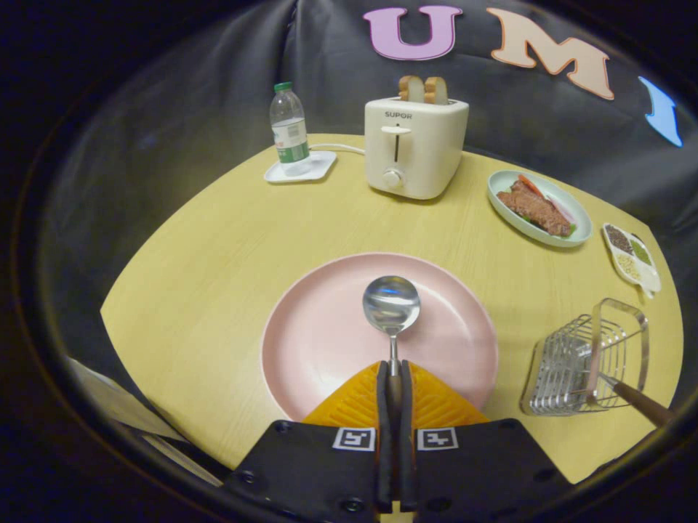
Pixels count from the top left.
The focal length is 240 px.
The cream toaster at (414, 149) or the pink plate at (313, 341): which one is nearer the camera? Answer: The nearer one is the pink plate.
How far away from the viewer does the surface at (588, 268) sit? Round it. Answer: Depth: 22 cm.
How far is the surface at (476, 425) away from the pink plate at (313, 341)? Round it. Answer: My estimate is 18 cm.
